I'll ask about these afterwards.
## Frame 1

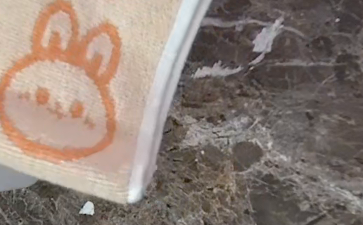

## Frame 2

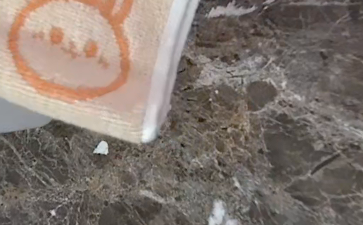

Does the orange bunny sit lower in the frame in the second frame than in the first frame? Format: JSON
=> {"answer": "no"}
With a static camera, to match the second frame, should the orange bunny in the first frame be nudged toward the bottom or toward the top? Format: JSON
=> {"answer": "toward the top"}
